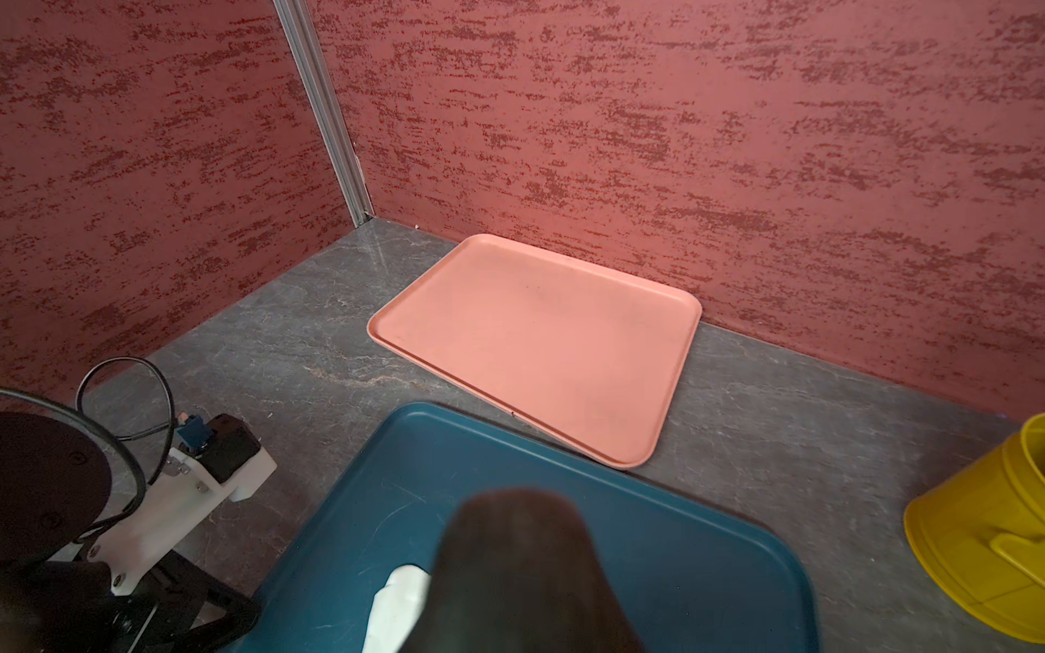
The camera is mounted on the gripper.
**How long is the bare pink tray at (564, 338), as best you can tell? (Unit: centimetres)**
38.4 cm

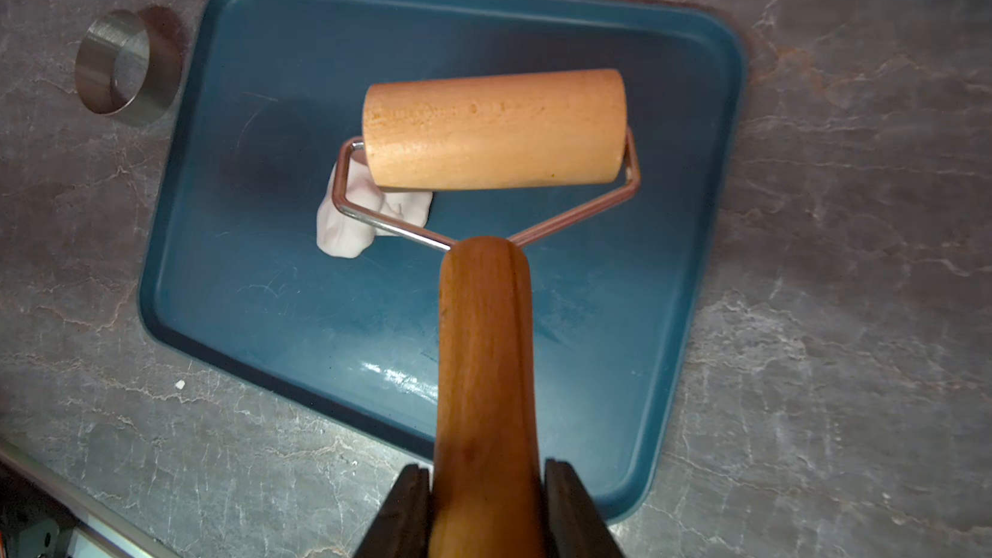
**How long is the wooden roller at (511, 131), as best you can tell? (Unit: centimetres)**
9.3 cm

